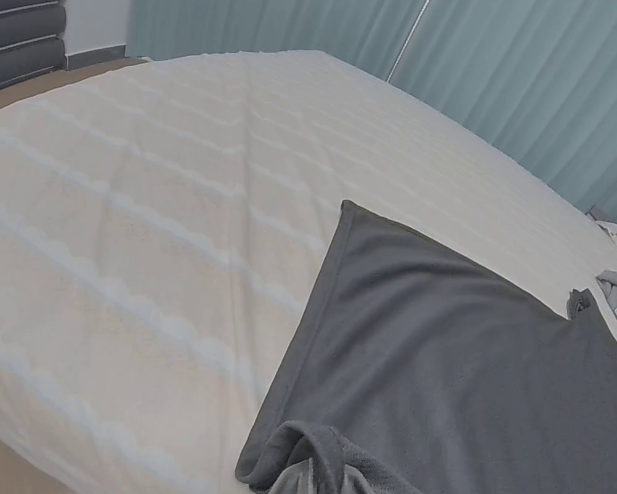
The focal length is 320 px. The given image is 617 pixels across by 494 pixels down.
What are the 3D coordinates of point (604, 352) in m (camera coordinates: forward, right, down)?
(0.361, 0.459, 0.141)

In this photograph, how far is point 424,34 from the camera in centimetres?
138.1

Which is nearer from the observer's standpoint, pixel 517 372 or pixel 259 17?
pixel 517 372

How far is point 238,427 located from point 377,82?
4.134 ft

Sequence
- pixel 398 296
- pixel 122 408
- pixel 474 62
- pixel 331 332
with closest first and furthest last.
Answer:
pixel 122 408, pixel 331 332, pixel 398 296, pixel 474 62

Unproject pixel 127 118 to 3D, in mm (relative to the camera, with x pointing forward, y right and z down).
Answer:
(369, -225, -169)

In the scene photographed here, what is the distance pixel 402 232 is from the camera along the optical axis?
0.37 m

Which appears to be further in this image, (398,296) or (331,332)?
(398,296)

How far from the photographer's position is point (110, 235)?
23.0cm

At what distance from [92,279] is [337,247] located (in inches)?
8.28

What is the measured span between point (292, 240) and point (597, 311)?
0.56m

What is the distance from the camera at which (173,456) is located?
0.14 meters

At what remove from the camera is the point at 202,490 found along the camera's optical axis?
140 millimetres

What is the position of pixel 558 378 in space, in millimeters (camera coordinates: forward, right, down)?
(281, 285, 138)

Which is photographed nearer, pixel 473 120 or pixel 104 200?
pixel 104 200

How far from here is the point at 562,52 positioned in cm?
117.8

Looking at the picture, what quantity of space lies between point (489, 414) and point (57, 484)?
0.63 m

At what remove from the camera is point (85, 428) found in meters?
0.14

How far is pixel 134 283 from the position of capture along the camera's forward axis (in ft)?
0.68

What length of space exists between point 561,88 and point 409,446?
72.82 inches

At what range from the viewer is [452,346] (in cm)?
26.4

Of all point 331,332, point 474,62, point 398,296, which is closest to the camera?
point 331,332

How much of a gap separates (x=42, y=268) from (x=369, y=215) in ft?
1.04
